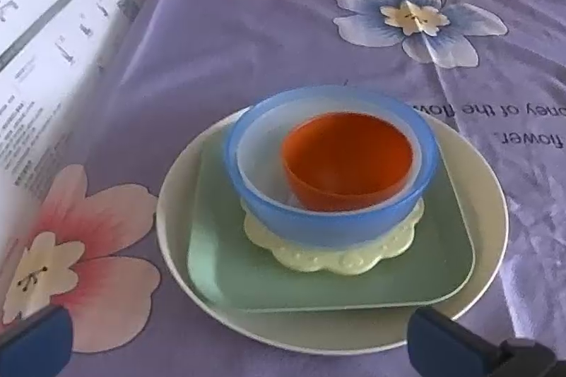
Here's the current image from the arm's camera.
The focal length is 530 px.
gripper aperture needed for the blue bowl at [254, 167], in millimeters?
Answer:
Maybe 102 mm.
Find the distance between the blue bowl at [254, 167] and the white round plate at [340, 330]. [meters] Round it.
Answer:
I get 0.09 m.
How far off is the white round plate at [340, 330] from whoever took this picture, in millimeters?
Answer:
It's 226 mm away.
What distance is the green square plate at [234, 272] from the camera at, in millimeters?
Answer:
Looks like 261 mm.
